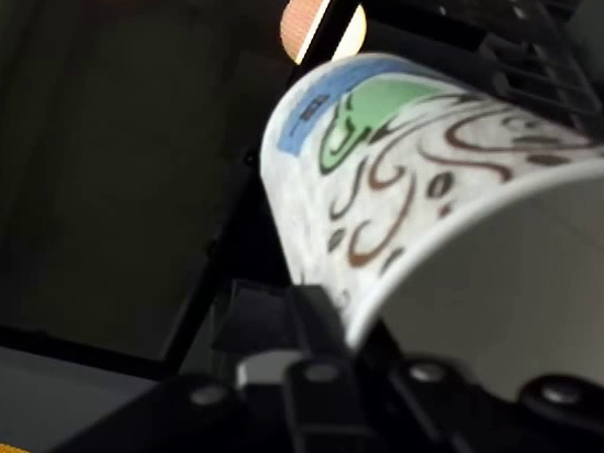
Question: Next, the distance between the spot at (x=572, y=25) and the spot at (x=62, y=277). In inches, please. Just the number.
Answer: 125.4

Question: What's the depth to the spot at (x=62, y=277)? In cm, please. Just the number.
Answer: 164.8

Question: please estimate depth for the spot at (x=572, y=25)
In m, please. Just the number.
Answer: 4.088

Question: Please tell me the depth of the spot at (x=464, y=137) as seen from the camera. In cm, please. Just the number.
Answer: 16.2

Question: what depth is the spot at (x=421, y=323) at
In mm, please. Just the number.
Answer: 225

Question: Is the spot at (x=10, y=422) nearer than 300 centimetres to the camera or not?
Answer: Yes.

